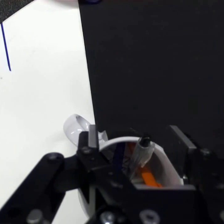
Distance from camera to pixel <210, 67>: does it exceed 36 centimetres?
nope
i need the depth for pixel <218, 10>
A rough figure will do. Write numbers in words.
twenty-eight centimetres
Where along the depth axis is pixel <153, 105>, counting from the camera? A rough figure will do. Write numbers in words.
twenty-eight centimetres
How much distance separates the camera from pixel <58, 138>? A rough figure will do. Write numbers in words.
twenty-eight centimetres
What's the depth of pixel <16, 82> in this frame? A rough figure will do. Write numbers in words.
twenty-seven centimetres
Please tell me the depth of pixel <94, 69> as seen from the camera. A rough figure will do. Write numbers in words.
twenty-seven centimetres
Guess how far pixel <38, 130> is from the lens. A rough figure will do. Write numbers in words.
twenty-eight centimetres
